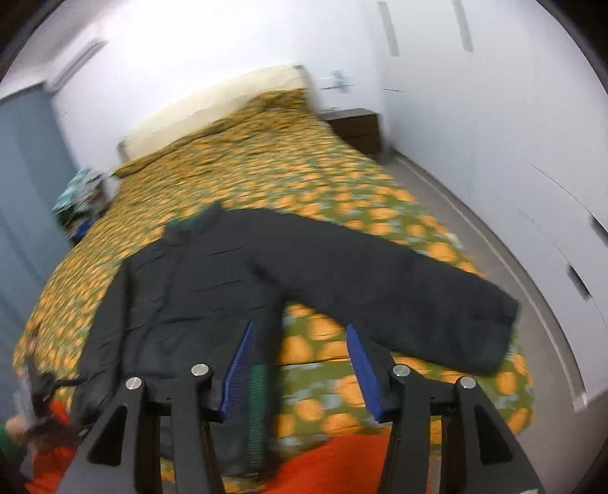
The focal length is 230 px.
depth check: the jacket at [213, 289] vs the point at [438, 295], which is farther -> the jacket at [213, 289]
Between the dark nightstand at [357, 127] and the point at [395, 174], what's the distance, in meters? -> 0.447 meters
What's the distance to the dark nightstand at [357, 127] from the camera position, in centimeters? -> 141.7 centimeters
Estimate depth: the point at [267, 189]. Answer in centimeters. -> 70.3 centimeters
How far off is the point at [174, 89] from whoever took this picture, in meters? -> 1.288 meters
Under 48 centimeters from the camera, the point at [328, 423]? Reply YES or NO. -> YES
